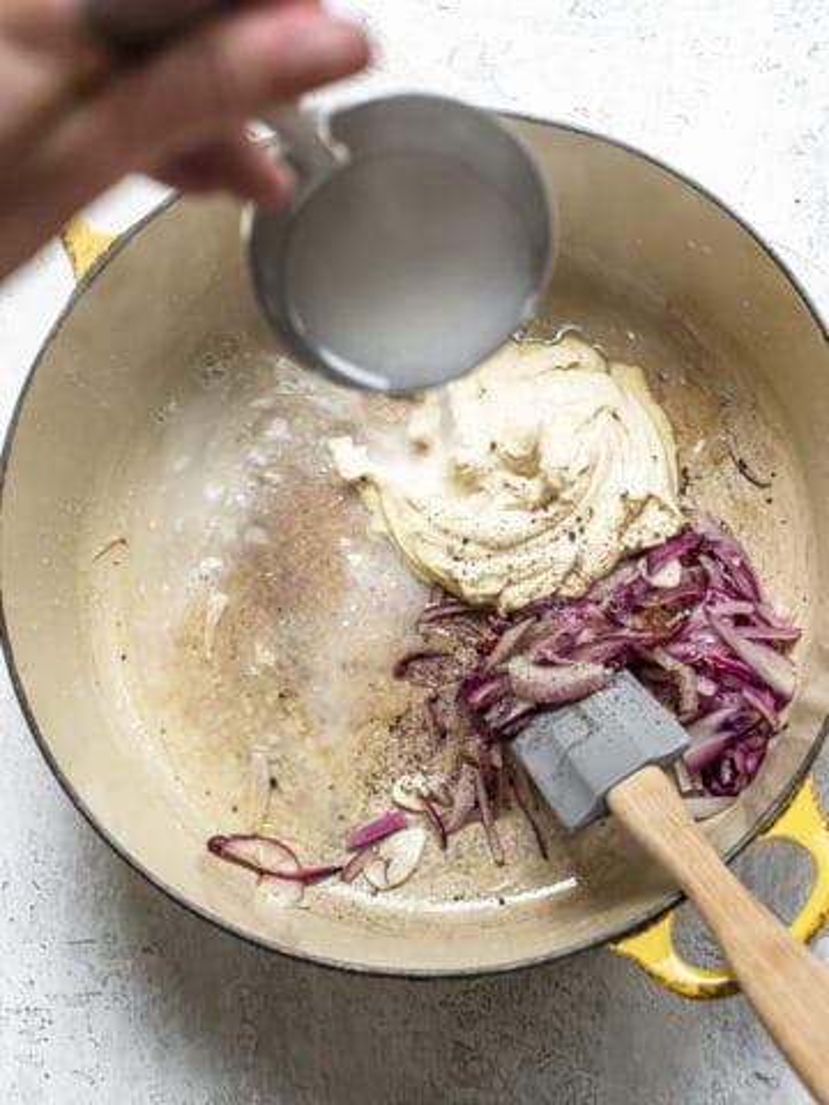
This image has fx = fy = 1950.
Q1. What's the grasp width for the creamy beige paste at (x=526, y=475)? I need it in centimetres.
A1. Roughly 11.1 centimeters.

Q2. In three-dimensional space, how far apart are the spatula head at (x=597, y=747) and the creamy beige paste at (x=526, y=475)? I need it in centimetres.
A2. Approximately 11.0 centimeters.

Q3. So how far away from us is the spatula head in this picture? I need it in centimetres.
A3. About 63.9 centimeters.

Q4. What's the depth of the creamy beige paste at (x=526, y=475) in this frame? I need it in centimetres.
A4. It's roughly 69.6 centimeters from the lens.

